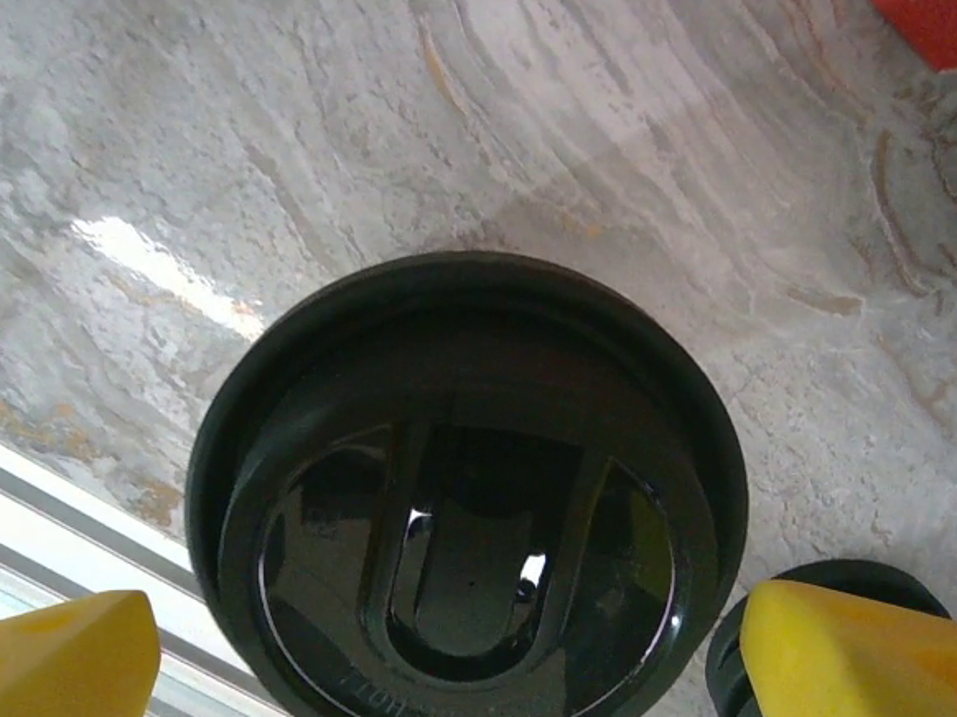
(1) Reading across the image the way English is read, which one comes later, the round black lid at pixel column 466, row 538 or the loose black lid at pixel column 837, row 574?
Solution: The loose black lid
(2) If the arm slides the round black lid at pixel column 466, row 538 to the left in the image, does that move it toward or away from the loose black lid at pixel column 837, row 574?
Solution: Away from
